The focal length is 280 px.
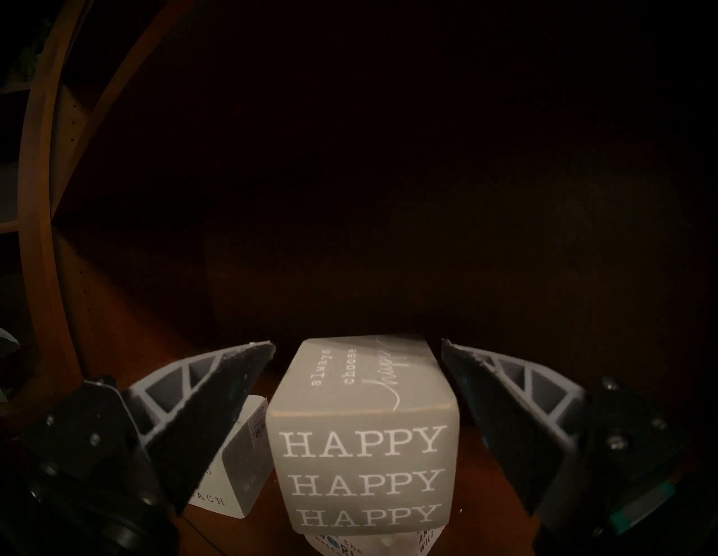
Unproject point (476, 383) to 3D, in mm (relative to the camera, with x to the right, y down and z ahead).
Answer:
(40, 36, 86)

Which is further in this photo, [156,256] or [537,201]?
[156,256]

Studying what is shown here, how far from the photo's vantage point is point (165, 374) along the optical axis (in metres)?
0.068

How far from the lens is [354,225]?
36.1 centimetres

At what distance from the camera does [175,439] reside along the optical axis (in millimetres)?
56

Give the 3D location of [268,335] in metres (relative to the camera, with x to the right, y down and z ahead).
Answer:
(-0.161, 0.115, 0.500)

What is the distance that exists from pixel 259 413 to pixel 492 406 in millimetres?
213

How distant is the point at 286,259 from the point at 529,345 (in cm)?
35.5

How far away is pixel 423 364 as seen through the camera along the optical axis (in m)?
0.129

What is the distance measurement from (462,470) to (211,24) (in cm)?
33.2

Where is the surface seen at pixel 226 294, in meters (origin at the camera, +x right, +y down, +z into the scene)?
(-0.265, 0.044, 0.549)

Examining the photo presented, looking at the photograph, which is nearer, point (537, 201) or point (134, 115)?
point (134, 115)

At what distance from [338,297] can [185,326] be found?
1.188 ft

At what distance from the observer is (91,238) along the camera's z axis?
378 millimetres

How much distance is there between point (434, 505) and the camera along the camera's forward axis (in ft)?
0.346

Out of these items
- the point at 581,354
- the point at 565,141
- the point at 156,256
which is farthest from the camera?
the point at 156,256

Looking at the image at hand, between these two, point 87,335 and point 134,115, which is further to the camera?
point 87,335

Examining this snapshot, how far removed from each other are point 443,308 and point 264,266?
1.009 ft

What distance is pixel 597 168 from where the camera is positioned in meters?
0.212

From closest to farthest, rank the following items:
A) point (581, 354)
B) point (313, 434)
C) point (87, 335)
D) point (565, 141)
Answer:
point (313, 434), point (565, 141), point (581, 354), point (87, 335)

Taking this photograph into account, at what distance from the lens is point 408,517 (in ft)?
0.350

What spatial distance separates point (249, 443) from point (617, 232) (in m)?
0.375

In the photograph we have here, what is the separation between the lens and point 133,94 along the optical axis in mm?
95
